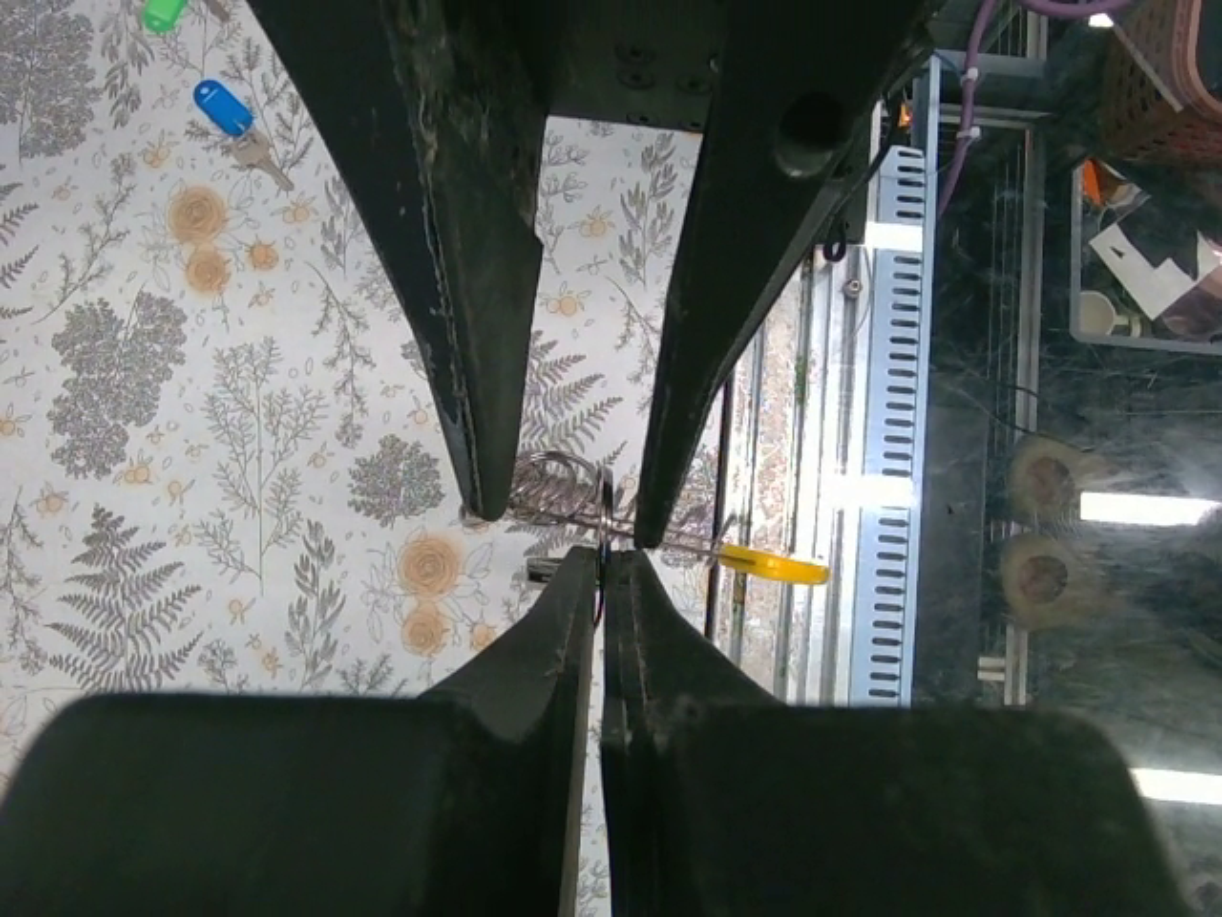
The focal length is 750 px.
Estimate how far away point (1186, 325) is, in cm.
49.9
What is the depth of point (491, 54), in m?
0.105
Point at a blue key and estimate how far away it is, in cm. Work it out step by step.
Location: (231, 115)
Edges: (200, 84), (247, 131)
Size in the image = √((247 − 200)² + (131 − 84)²) = 66 px
Actual size ≈ 4.7 cm
Depth = focal length × actual size / size in the image = 750 × 4.7 / 66 = 53.4 cm
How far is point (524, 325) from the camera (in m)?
0.140
